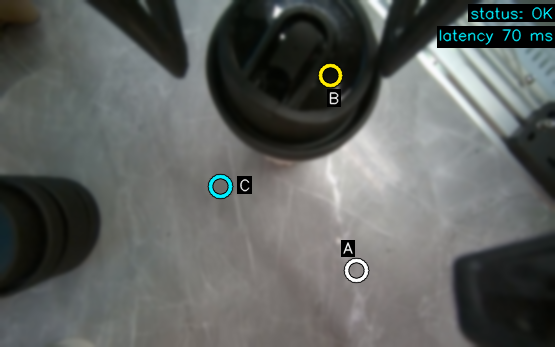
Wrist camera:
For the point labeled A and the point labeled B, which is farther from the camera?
the point labeled A
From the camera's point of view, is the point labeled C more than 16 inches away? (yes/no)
no
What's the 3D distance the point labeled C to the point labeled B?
6.0 inches
